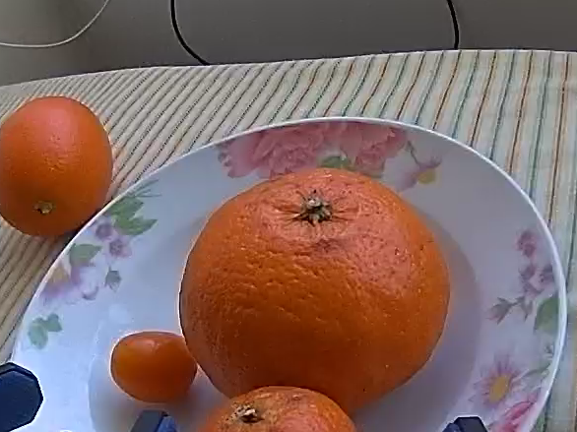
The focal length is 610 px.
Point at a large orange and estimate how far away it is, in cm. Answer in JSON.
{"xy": [313, 280], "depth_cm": 14.3}
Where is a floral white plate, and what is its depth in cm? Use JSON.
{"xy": [111, 285], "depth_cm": 21.9}
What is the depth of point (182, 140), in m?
0.31
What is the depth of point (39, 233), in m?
0.27
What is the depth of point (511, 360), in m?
0.15
